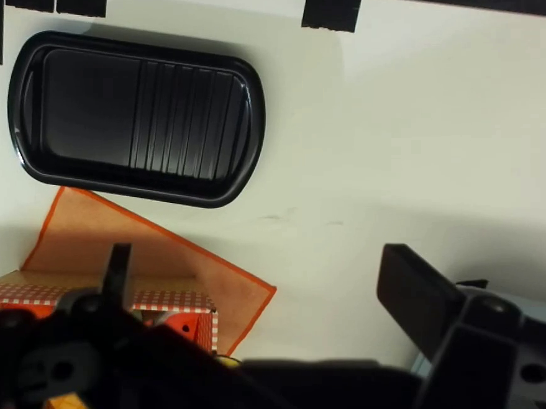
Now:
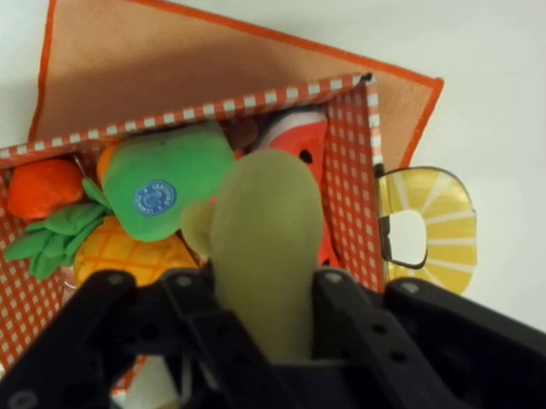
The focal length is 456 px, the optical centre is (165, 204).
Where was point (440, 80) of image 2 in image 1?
[275, 288]
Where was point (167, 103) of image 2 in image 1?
hidden
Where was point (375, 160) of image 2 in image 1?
[213, 348]
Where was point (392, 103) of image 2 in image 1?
[247, 293]
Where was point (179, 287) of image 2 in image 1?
on the gripper
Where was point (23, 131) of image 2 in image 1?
[22, 257]
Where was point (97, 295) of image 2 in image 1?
on the gripper
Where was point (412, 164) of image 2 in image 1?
[254, 328]
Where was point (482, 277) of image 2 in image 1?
hidden
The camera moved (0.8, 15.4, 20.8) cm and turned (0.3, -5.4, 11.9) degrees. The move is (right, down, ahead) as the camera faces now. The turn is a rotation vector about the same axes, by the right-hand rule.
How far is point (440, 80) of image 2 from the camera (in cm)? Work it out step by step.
In image 1: (275, 288)
Lens distortion: small
Without the rotation = (275, 288) rotated by (-0.3, 5.4, -11.9) degrees = (337, 263)
Disparity in y = 263 - 80 = 183 px
Pixels from centre = 263 - 204 = 59 px
Depth = (focal length · move down - pixels from centre · move ahead) / disparity = (456 · 15.4 - 59 · 20.8) / 183 = (7022.4 - 1227.2) / 183 = 5795.2 / 183 = 31.7 cm
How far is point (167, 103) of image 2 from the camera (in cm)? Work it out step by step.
In image 1: hidden, so can't triangulate
Depth ≈ 33.9 cm
